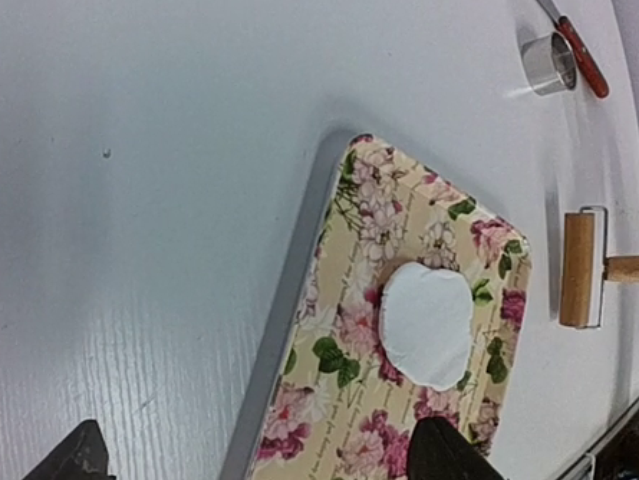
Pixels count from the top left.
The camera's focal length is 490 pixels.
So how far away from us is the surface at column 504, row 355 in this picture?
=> About 37 centimetres.
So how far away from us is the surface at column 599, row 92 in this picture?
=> About 53 centimetres.
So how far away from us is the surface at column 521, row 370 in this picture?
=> About 40 centimetres.
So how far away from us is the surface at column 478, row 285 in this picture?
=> About 36 centimetres.
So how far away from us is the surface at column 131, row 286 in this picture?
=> About 21 centimetres.
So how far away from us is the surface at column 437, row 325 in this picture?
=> About 31 centimetres.
